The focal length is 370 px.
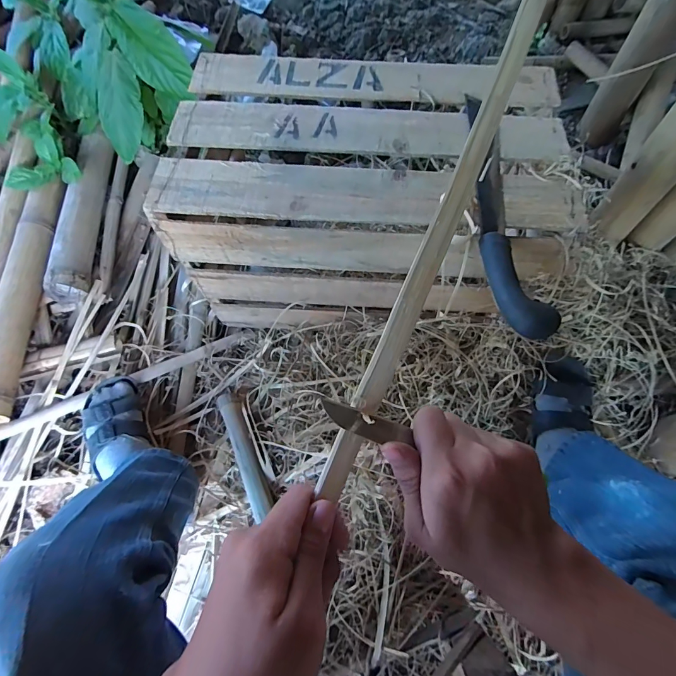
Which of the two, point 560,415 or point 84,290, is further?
point 84,290

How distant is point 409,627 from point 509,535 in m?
0.54

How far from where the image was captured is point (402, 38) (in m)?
1.21

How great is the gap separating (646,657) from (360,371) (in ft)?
1.68

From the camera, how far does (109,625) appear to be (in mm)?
273

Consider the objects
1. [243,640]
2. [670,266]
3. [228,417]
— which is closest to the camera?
[243,640]

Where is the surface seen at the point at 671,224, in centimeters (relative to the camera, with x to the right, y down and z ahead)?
(66.4, -22.6, 73.1)

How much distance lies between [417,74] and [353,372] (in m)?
0.51

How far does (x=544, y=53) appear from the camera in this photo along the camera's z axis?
1101 millimetres

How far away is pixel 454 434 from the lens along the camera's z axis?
233 millimetres

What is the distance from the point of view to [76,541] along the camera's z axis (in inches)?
12.08

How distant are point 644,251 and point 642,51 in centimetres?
47.8

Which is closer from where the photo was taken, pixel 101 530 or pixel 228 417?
pixel 101 530

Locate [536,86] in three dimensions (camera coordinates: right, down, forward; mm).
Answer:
(318, -403, 587)

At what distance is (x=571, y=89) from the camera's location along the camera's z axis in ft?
3.52

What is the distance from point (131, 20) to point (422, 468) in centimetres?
100.8

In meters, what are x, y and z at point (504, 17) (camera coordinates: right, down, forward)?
(0.552, -1.060, 1.215)

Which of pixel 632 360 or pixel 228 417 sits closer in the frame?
pixel 632 360

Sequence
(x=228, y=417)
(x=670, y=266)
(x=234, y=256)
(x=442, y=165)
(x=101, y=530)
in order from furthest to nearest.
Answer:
(x=670, y=266)
(x=228, y=417)
(x=234, y=256)
(x=442, y=165)
(x=101, y=530)

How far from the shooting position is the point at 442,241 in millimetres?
255

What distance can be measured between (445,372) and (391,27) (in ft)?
4.04

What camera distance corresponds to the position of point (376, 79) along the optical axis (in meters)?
0.59

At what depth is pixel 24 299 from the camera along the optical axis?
2.346 feet
